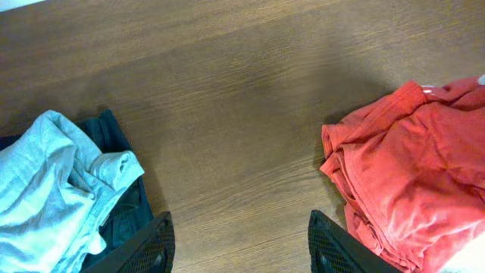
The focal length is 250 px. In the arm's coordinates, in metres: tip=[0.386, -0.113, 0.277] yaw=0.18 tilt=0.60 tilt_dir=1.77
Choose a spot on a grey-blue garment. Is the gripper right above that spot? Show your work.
Grey-blue garment: at (64, 181)
Going straight down, the gripper lands at: (244, 186)
Offset right in the picture ≈ -0.202 m
Offset up in the picture ≈ 0.007 m
Picture right, in the arm's axes = (cos(yaw), sin(yaw)) = (cos(0.18), sin(0.18)) = (0.984, 0.179)
Picture up, in the arm's axes = (-sin(yaw), cos(yaw)) = (-0.179, 0.984)
Move = offset right × picture right + offset up × picture up = -0.202 × (0.984, 0.179) + 0.007 × (-0.179, 0.984) = (-0.200, -0.029) m
Goal = tip + move = (0.386, -0.113) + (-0.200, -0.029) = (0.186, -0.142) m
Length of the move = √((-0.200)² + (-0.029)²) = 0.202 m
Lined up (within 0.02 m)? 0.202 ≥ 0.02, so no
